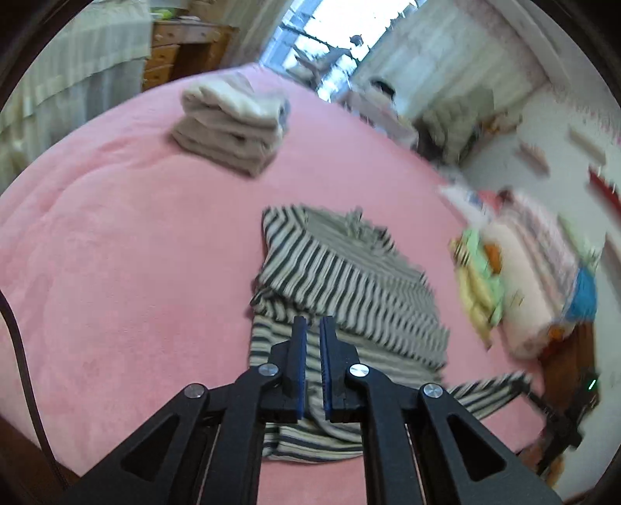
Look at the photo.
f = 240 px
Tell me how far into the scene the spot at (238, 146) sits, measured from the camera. 0.405 metres
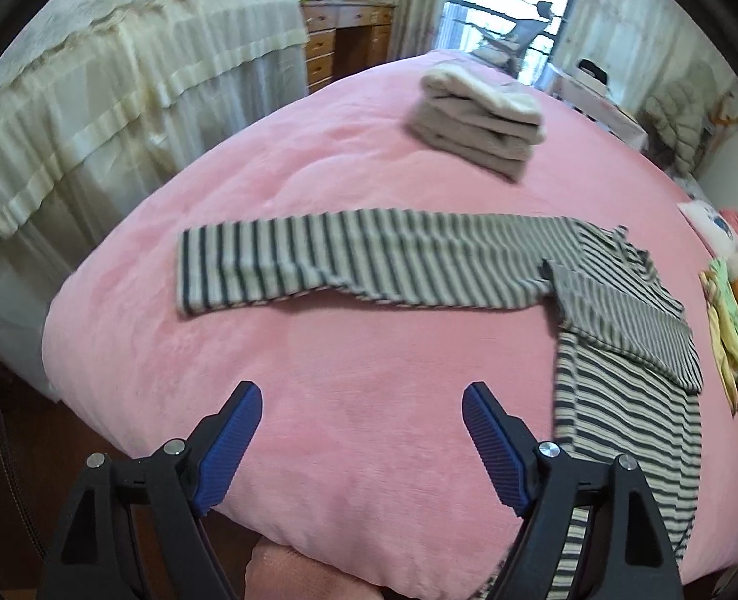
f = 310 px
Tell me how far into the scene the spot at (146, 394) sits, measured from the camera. 0.196 metres
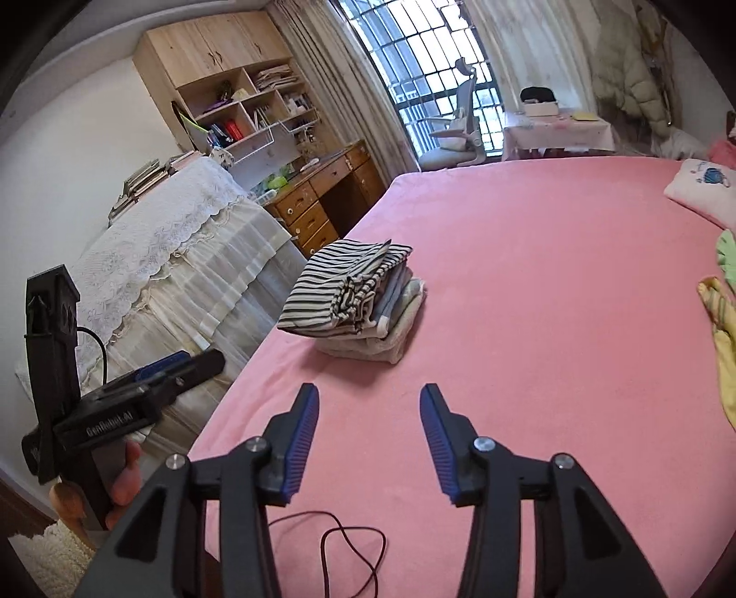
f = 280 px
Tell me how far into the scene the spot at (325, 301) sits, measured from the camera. 0.511 metres
